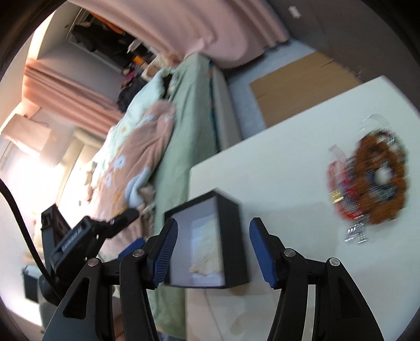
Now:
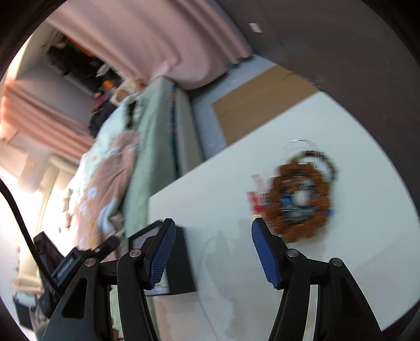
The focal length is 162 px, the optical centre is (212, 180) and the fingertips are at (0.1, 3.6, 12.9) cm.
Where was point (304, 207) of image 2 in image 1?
[384, 187]
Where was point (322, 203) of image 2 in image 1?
[400, 184]
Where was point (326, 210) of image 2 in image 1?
[403, 192]
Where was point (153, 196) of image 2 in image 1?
[195, 167]
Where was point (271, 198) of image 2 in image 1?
[354, 174]
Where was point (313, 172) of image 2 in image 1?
[388, 151]
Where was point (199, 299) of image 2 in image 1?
[256, 291]
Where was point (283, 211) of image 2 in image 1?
[369, 187]
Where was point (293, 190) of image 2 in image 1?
[374, 167]
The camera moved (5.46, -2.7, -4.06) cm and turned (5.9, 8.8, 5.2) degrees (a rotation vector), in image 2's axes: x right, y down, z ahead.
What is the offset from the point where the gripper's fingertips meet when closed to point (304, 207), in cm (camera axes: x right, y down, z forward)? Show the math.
Same point in image 1: (384, 187)
Lens distortion: too large to triangulate
Estimated depth ≈ 15.6 cm
Right of the camera ≈ 10.1 cm
Down from the camera ≈ 3.0 cm
Offset = (right, down, depth) - fingertips = (10.1, 3.0, 15.6) - (0.1, 3.6, 12.9) = (10.0, -0.6, 2.7) cm
Between the fingers? no
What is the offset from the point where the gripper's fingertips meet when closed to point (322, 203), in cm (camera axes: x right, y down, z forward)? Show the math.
Same point in image 1: (400, 184)
Lens distortion: too large to triangulate
Estimated depth ≈ 13.9 cm
Right of the camera ≈ 11.4 cm
Down from the camera ≈ 2.4 cm
Offset = (right, down, depth) - fingertips = (11.4, 2.4, 13.9) - (0.1, 3.6, 12.9) = (11.3, -1.2, 1.0) cm
Between the fingers? no
